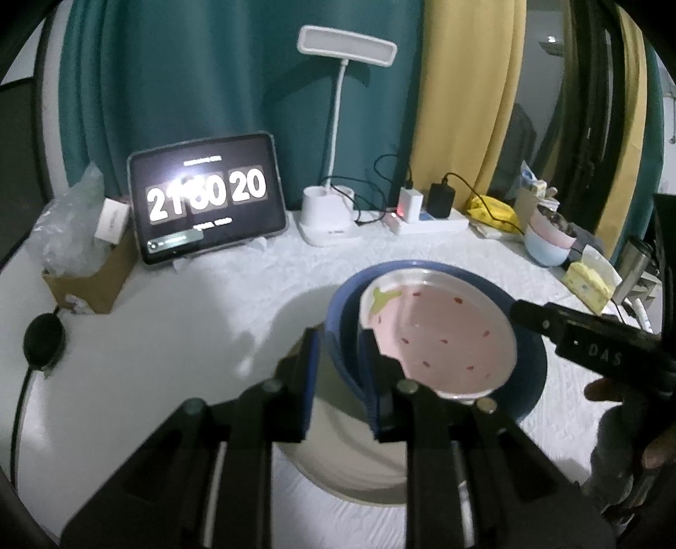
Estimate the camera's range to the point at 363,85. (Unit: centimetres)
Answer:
Maybe 36.6 cm.
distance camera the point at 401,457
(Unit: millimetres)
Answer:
Depth: 164 mm.
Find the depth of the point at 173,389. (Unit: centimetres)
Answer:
That's 19.8 cm.
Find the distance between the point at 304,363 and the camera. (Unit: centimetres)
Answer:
Somewhere near 9.3 cm.
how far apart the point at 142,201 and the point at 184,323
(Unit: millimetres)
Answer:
It comes to 199 mm.
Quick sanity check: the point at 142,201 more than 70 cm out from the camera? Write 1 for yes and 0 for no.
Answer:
0
